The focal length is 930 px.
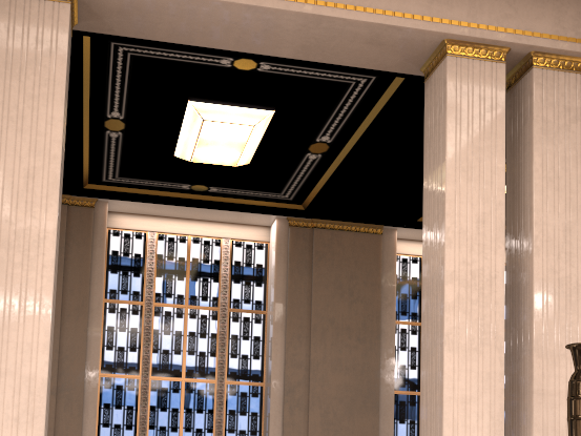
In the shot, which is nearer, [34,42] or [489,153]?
[34,42]

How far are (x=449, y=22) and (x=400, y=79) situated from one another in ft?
4.69

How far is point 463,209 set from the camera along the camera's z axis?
1030 centimetres

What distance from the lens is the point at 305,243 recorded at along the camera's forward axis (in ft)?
55.7

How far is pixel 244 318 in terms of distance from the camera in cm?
1696

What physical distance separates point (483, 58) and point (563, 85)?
99cm

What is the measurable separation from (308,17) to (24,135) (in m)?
3.25

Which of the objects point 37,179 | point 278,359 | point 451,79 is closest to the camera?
point 37,179

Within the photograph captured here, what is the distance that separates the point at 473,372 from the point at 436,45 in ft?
12.2

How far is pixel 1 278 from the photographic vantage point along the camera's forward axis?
29.5 ft

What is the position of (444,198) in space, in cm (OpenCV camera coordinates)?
(168, -20, 1031)

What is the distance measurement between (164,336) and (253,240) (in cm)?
247

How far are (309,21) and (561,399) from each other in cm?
490

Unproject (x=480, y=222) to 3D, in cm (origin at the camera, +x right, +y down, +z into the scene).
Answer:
(207, 6, 1029)

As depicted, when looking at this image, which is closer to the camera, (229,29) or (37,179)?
(37,179)

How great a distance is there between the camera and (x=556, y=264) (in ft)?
34.0

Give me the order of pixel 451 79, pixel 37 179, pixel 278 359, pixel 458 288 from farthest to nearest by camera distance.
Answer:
pixel 278 359 → pixel 451 79 → pixel 458 288 → pixel 37 179

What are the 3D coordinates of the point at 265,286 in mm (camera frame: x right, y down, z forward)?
(-466, 1257, 17229)

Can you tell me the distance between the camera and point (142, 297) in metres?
16.7

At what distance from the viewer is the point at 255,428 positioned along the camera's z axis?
16406 mm

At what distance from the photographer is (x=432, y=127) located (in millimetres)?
10977

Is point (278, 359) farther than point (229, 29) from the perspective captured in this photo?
Yes

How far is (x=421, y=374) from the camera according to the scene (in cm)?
1034
